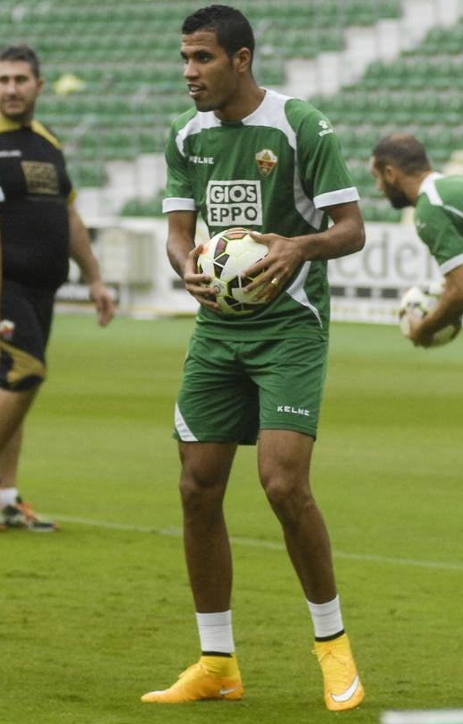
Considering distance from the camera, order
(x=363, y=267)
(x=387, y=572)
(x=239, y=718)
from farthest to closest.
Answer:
1. (x=363, y=267)
2. (x=387, y=572)
3. (x=239, y=718)

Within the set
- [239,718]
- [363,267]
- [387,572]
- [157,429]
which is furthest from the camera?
[363,267]

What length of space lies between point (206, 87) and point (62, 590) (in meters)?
4.38

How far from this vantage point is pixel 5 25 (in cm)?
7037

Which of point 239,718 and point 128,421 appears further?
point 128,421

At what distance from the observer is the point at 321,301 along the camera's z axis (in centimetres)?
992

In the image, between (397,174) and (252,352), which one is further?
(397,174)

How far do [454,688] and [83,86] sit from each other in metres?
55.5

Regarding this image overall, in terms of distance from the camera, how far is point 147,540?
16.2 metres

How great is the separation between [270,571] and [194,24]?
5.43m

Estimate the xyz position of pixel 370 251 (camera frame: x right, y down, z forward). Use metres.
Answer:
(1.99, -1.58, 47.51)

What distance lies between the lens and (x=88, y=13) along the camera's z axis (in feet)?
226

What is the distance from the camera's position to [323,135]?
9518mm

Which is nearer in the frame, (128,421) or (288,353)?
(288,353)

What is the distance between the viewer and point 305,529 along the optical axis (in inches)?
379

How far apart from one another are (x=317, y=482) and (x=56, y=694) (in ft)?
34.7

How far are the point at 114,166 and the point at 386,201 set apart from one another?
31.3 feet

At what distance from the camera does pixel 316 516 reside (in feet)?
31.7

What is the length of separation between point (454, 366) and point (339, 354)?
2.59 m

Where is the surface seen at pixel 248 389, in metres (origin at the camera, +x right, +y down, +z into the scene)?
(0.05, 0.08, 9.98)

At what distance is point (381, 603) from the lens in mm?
13094

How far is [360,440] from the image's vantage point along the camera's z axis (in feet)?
79.7

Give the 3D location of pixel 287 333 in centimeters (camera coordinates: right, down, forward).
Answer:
(17, -8, 974)
